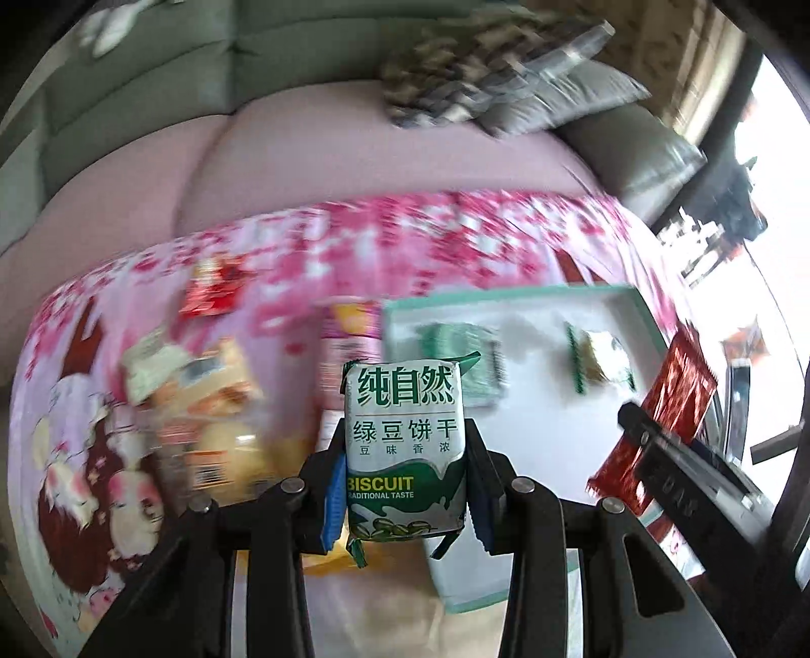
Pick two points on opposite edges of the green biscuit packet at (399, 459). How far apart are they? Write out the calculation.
Physical size ~ 3.8 cm
Endpoints: (347, 461), (464, 457)
Size in the image = sqrt((464 - 347)**2 + (461 - 457)**2) = 117 px
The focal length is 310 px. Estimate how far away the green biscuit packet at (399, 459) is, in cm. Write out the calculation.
Distance = focal length * physical size / size in the image = 310 * 3.8 / 117 = 10.1 cm
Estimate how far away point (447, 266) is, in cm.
29.6
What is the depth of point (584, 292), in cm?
27.8
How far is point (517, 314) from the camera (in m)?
0.278
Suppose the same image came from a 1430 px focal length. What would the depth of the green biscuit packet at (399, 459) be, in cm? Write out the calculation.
Distance = focal length * physical size / size in the image = 1430 * 3.8 / 117 = 46.4 cm
